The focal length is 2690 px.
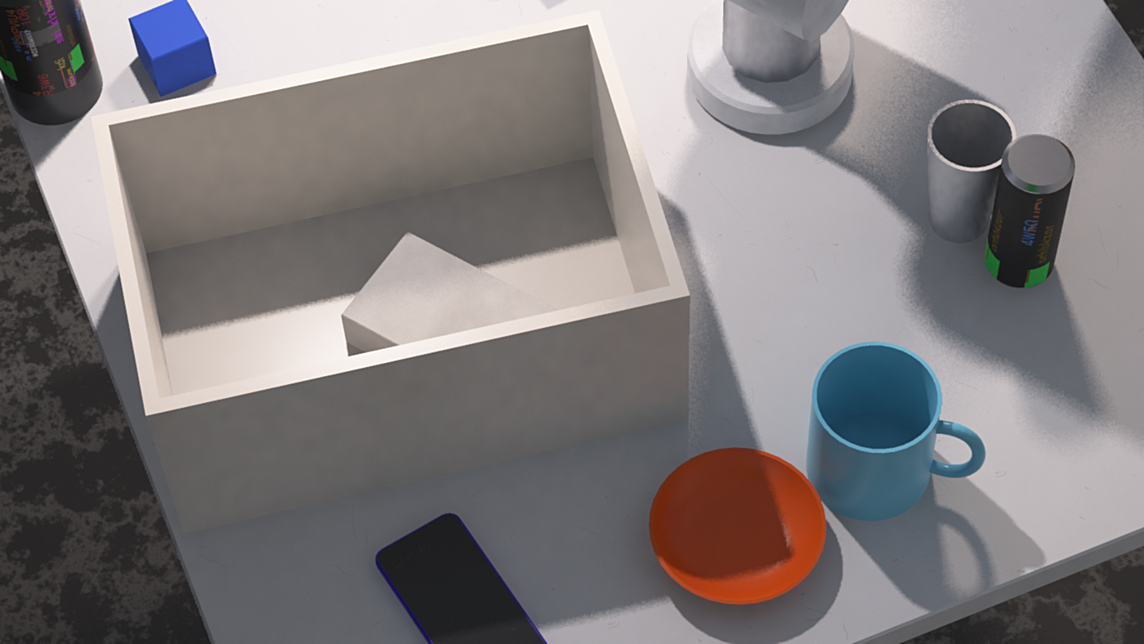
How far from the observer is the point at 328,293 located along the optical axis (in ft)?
6.771

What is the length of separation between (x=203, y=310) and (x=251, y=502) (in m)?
0.187

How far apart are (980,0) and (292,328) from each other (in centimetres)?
62.8

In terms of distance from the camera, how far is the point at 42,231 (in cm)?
321.7

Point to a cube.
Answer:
[172, 46]

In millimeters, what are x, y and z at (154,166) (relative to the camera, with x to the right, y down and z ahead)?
(-310, -116, 2001)

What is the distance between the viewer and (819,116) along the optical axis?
2.129 metres

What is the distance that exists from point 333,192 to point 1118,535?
64.7 centimetres

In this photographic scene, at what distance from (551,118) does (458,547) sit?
0.352 metres

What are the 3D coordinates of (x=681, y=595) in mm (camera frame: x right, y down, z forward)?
(78, 195, 1921)

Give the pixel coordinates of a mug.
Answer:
(879, 416)

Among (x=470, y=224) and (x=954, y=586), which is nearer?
(x=954, y=586)

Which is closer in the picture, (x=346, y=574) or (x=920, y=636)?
(x=346, y=574)

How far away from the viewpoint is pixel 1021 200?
76.90 inches

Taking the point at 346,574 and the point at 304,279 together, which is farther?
the point at 304,279

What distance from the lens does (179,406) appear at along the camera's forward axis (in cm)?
181.9

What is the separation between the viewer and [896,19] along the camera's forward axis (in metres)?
2.194

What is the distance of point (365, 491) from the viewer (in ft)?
6.470

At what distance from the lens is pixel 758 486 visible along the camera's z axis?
195.7cm
